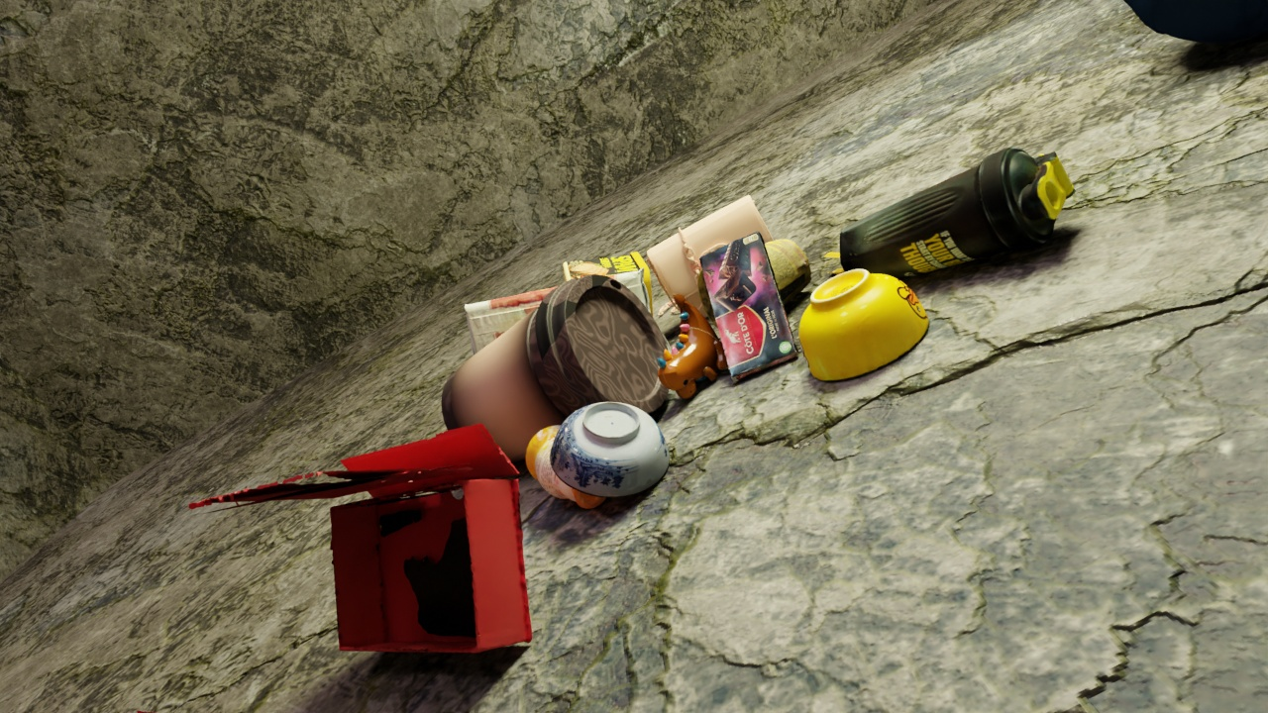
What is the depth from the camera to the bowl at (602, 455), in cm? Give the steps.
Edges: (550, 453), (669, 454)
Actual size parallel to the image plane ≈ 11.0 cm
Size in pixels = √((669 - 550)² + (454 - 453)²) = 119 px
Focal length ≈ 910 px
Distance = focal length · actual size / size in pixels = 910 · 11.0 / 119 = 84.1 cm
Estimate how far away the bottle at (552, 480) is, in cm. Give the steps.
Edges: (541, 428), (592, 508)
Actual size parallel to the image plane ≈ 9.2 cm
Size in pixels = √((592 - 541)² + (508 - 428)²) = 95 px
Distance = focal length · actual size / size in pixels = 910 · 9.2 / 95 = 88.1 cm
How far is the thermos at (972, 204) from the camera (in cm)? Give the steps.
Edges: (843, 269), (1059, 161)
Actual size parallel to the image plane ≈ 23.6 cm
Size in pixels = √((1059 - 843)² + (269 - 161)²) = 241 px
Distance = focal length · actual size / size in pixels = 910 · 23.6 / 241 = 89.1 cm
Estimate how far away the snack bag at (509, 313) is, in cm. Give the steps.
Edges: (468, 328), (644, 286)
Actual size parallel to the image plane ≈ 22.3 cm
Size in pixels = √((644 - 468)² + (328 - 286)²) = 181 px
Distance = focal length · actual size / size in pixels = 910 · 22.3 / 181 = 112.1 cm
